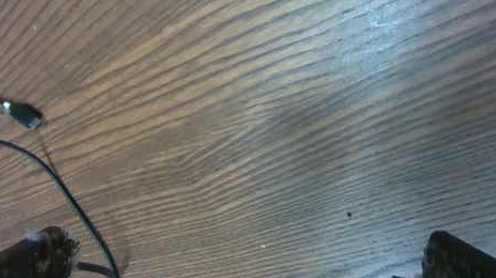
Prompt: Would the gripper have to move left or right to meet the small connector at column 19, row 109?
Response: I'm going with left.

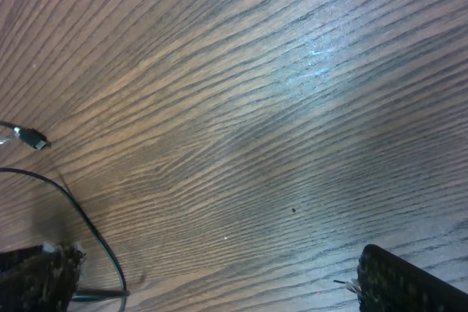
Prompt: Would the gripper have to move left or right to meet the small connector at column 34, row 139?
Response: I'm going with left.

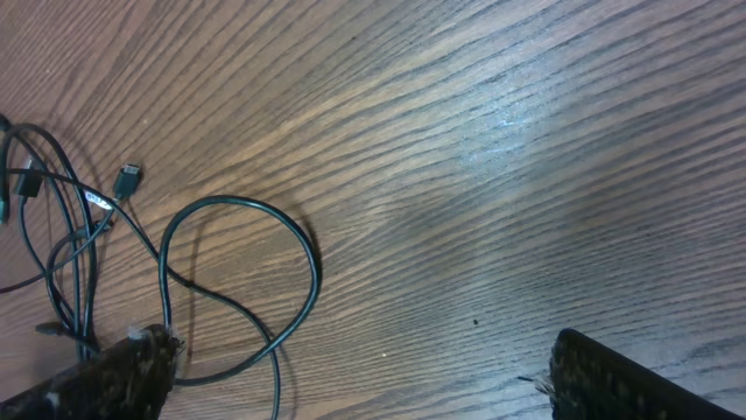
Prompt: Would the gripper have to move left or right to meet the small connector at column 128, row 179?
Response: I'm going with left.

